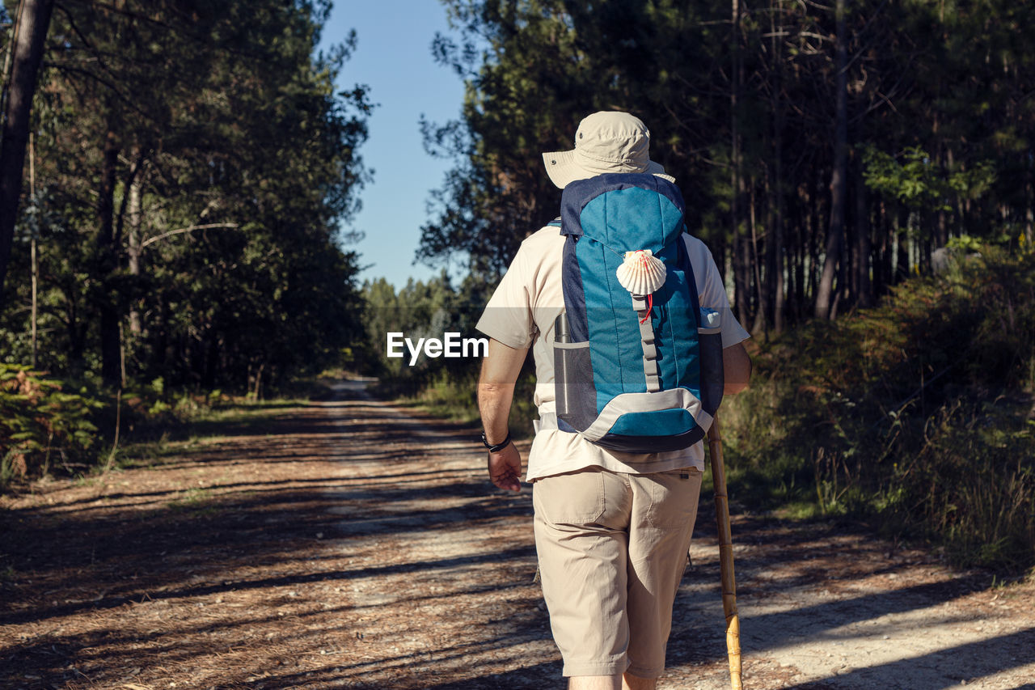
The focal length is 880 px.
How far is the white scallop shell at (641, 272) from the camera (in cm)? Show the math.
Edges: (615, 273), (666, 273)
Physical size: about 13.7 cm
Apparent size = 666 - 615 = 51 px
Distance from the camera = focal length * physical size / apparent size = 880 * 13.7 / 51 = 236.4 cm
